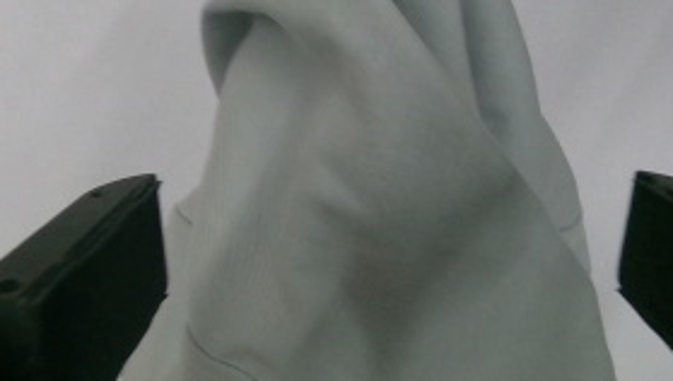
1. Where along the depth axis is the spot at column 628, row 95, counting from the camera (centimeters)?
25.0
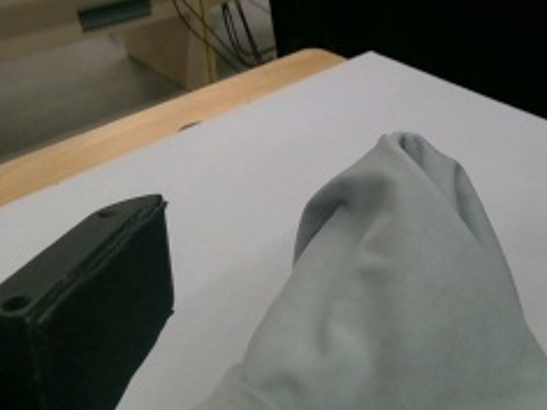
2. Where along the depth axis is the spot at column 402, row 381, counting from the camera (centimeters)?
15.4
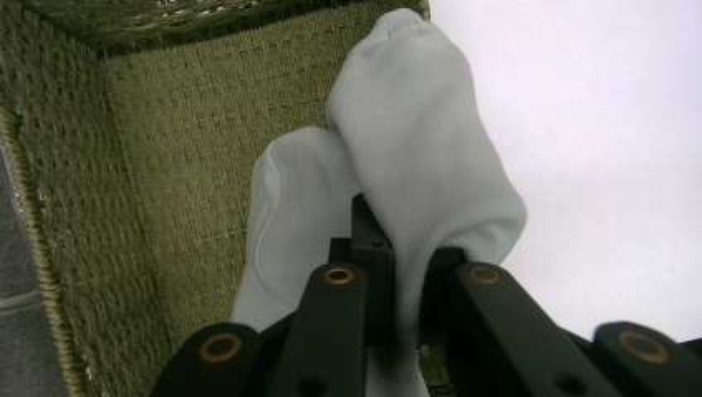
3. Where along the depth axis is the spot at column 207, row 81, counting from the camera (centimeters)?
31.0
